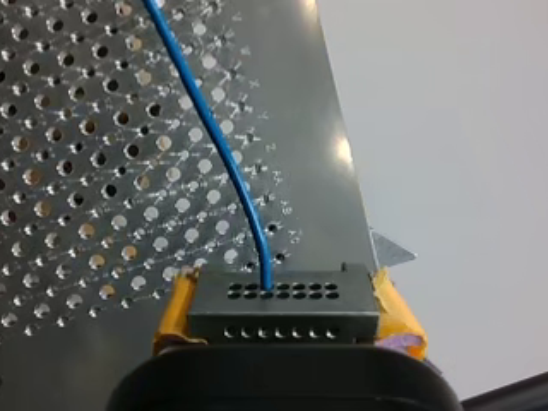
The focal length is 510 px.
- Order pixel (105, 154) and pixel (528, 38) by distance to the camera: which is closest?
- It looks like pixel (105, 154) is nearer.
- From the camera, how far is pixel (262, 57)?
- The camera is 32 centimeters from pixel (262, 57).
- From the perforated bench at (36, 172), how far is pixel (108, 293)?
- roughly 8 centimeters
- In this photo, does the perforated bench at (36, 172) lie less than 20 centimeters from the point the shot was taken from? Write 1 for yes and 0 for no.
- 0
- does the camera sit more than 20 centimeters from pixel (108, 293)
Write 1 for yes and 0 for no.
- 1
- Estimate how far from the lens pixel (100, 223) is.
- 31 centimeters, roughly.
- Please tell me the depth of pixel (131, 71) as seen from the camera.
- 31 centimeters from the camera.
- How far away does pixel (48, 84) sit from the point where this was shot?
- Depth: 30 centimeters.
